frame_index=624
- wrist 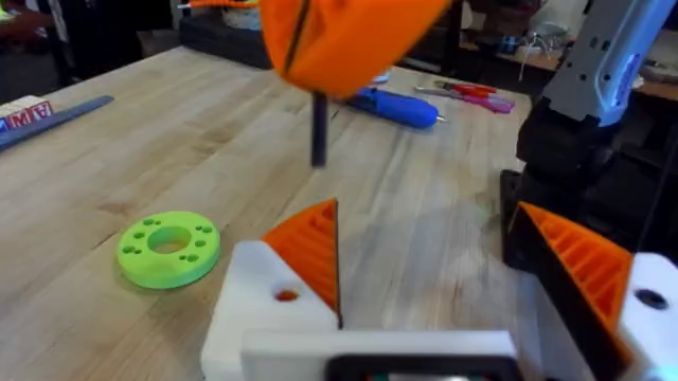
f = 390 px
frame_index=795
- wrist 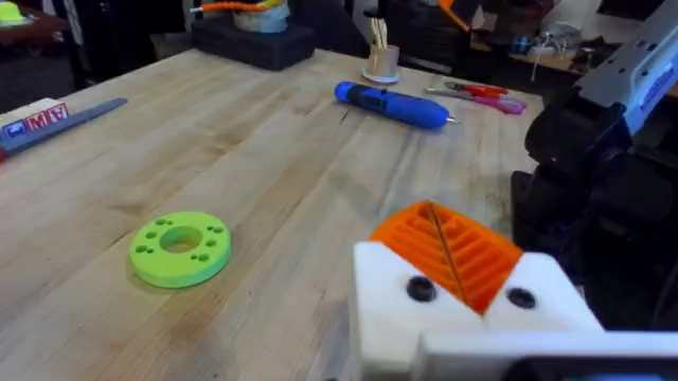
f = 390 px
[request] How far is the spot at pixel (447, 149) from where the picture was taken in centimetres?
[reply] 61.0
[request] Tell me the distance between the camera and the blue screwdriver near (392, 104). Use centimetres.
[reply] 65.3
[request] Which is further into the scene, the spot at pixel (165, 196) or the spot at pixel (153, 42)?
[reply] spot at pixel (153, 42)
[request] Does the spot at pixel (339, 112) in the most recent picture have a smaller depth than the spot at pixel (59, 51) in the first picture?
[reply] Yes.
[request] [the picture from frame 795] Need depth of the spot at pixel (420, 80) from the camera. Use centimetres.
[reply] 85.0
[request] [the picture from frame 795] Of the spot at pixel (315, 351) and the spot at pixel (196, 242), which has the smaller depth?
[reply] spot at pixel (315, 351)
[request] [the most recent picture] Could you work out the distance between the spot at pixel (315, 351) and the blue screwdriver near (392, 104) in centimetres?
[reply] 45.9
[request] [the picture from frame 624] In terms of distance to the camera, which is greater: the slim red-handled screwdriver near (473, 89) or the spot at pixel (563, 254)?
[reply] slim red-handled screwdriver near (473, 89)
